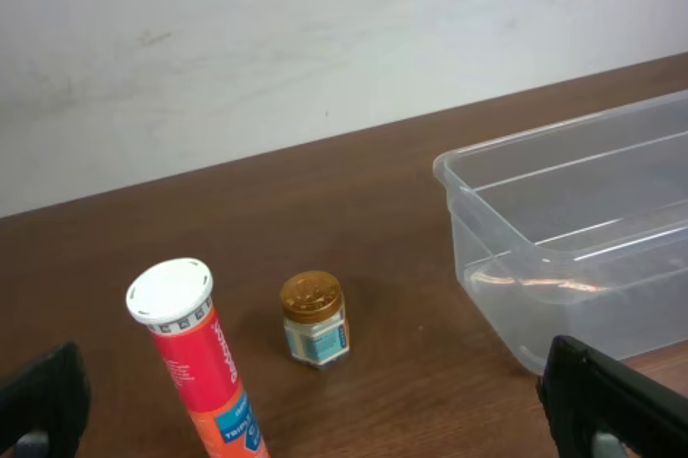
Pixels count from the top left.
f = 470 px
The longest side of the small amber jar is approximately 2.4 in.
The small amber jar is roughly 1.5 in across.
The white cap is roughly 1.3 in across.
The image puts the white cap at a depth of 7.0 in.
The distance between the lens and the small amber jar is 11.5 in.
